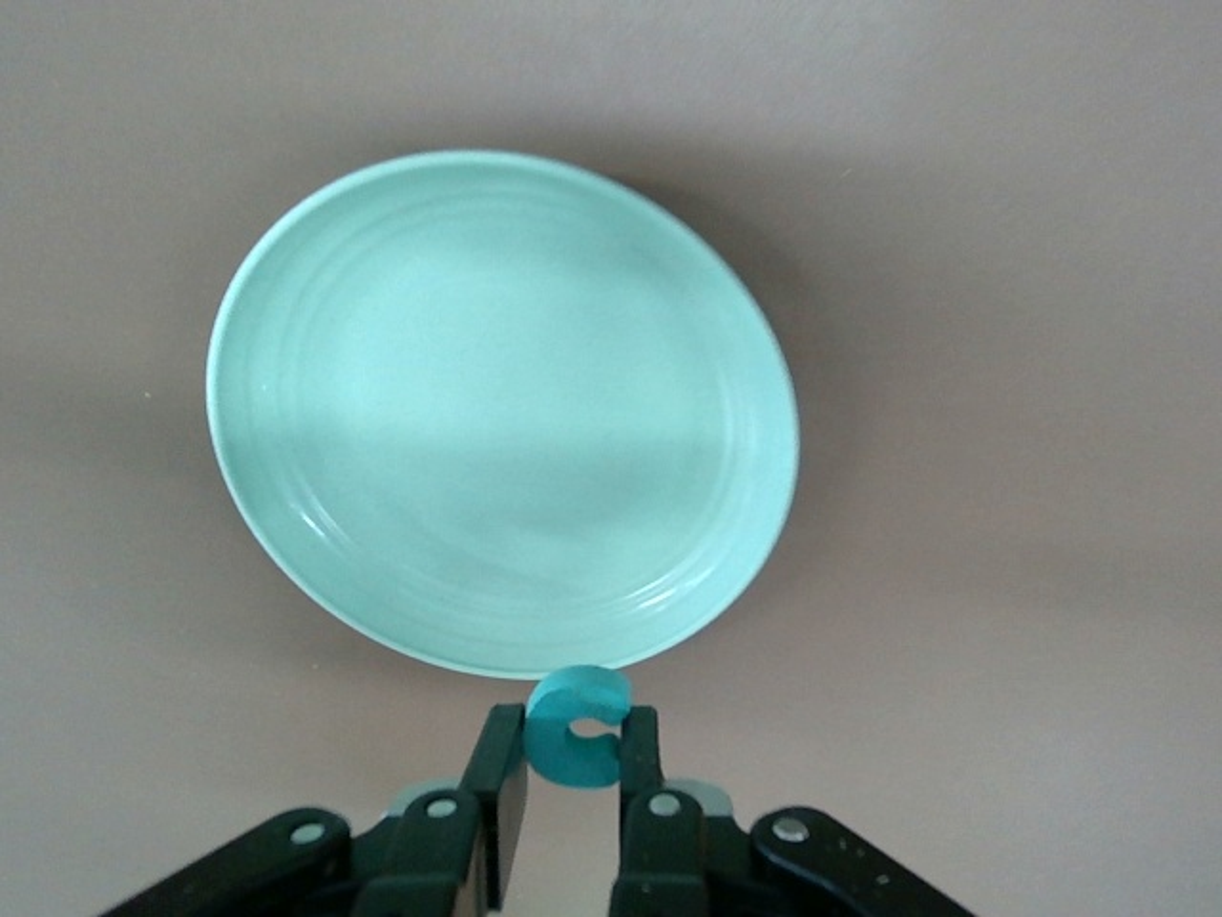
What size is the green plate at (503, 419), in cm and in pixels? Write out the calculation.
True size ≈ 19.5 cm
Opposite edges: (233, 280), (769, 548)
Size in pixels = sqrt((769 - 233)^2 + (548 - 280)^2) = 599 px
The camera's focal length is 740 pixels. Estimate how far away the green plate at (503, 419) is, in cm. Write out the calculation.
Distance = focal length * true size / size in pixels = 740 * 19.5 / 599 = 24.1 cm
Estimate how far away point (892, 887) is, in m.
0.096
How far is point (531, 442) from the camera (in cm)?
27.1
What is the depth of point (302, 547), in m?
0.279
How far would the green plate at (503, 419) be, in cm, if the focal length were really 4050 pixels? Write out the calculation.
Distance = focal length * true size / size in pixels = 4050 * 19.5 / 599 = 131.8 cm
